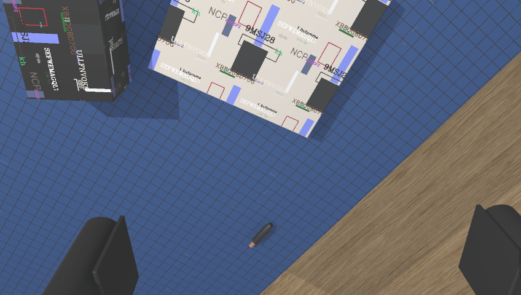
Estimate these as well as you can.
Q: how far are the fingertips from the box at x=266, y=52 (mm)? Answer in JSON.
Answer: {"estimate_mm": 281}
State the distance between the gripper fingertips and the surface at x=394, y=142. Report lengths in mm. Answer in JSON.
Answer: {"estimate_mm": 362}
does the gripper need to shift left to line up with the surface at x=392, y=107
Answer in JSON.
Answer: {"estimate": false}
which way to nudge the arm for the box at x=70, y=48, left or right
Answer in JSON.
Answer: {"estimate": "left"}
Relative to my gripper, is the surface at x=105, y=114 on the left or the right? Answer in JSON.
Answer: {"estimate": "left"}
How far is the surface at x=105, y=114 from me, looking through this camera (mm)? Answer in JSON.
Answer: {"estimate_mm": 419}
